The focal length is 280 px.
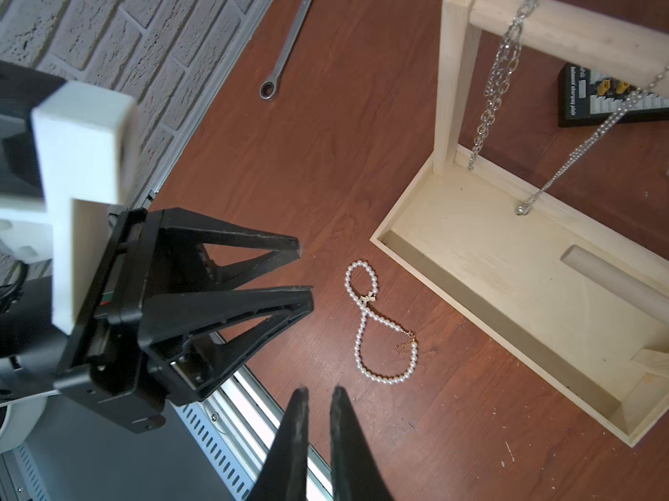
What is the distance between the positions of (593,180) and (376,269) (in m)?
0.27

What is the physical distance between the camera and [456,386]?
1.150 feet

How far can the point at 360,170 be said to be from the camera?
1.355 ft

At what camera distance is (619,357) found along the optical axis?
1.016ft

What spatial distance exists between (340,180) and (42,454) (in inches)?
29.13

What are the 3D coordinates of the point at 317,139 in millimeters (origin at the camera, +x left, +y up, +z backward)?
(29, 163, -438)

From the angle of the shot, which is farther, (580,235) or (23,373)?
(580,235)

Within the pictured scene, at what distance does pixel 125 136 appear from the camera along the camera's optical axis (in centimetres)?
9.4

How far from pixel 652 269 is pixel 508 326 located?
0.437 ft

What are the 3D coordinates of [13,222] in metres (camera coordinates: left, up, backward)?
(0.126, 0.010, -0.104)

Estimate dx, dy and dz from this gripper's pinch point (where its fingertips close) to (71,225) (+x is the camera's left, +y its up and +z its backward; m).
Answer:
(0.095, 0.058, -0.005)

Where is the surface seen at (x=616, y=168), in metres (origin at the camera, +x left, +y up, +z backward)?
(-0.315, 0.086, -0.331)

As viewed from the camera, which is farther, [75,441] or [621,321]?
[75,441]

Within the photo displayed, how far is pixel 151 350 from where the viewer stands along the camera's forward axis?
0.404ft

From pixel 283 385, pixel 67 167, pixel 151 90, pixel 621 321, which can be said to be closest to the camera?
pixel 67 167

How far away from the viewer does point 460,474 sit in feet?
1.11

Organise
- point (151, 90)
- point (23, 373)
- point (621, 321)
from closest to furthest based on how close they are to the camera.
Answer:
point (23, 373) < point (621, 321) < point (151, 90)

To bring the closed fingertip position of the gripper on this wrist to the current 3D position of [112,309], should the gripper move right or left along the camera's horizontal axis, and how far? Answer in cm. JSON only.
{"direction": "left", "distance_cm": 9.9}

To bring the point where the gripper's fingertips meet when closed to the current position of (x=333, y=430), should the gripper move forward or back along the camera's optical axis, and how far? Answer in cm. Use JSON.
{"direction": "back", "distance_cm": 2.1}

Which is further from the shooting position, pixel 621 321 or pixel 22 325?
pixel 621 321

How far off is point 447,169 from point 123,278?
0.36 metres

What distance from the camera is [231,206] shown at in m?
0.47

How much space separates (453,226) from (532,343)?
15.1 centimetres

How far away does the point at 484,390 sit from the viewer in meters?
0.34

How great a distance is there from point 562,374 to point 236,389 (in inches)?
16.57

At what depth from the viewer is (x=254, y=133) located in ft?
1.55

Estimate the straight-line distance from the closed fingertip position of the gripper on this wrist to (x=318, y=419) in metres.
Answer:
0.34
